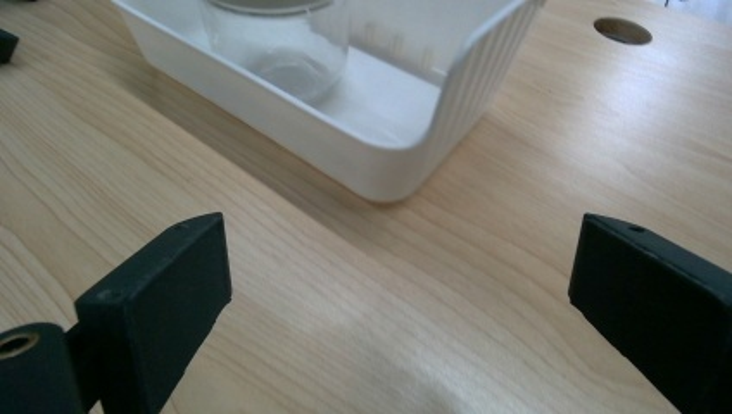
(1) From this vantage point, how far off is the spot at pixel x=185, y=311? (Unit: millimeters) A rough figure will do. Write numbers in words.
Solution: seventy-three millimetres
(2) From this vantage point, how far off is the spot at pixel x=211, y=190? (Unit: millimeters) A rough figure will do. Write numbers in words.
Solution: one hundred ninety-nine millimetres
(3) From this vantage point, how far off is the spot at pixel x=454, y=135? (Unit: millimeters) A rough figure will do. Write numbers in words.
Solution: one hundred ninety-seven millimetres
